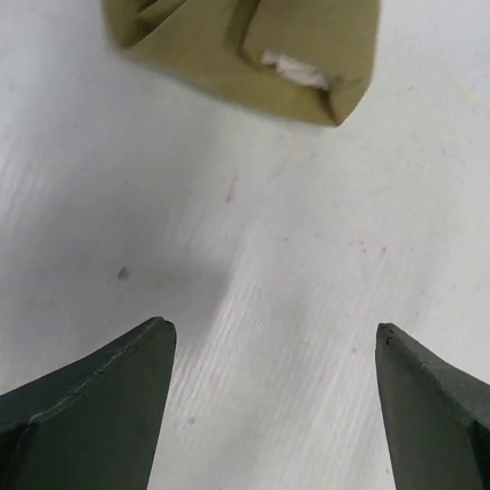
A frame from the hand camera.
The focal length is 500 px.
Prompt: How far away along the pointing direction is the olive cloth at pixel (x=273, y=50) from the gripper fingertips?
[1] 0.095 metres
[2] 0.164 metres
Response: [1]

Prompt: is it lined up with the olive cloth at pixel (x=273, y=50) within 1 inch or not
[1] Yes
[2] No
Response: [2]

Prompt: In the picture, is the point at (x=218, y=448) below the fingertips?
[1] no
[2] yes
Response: [2]

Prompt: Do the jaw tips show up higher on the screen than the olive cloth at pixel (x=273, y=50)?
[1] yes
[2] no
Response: [2]

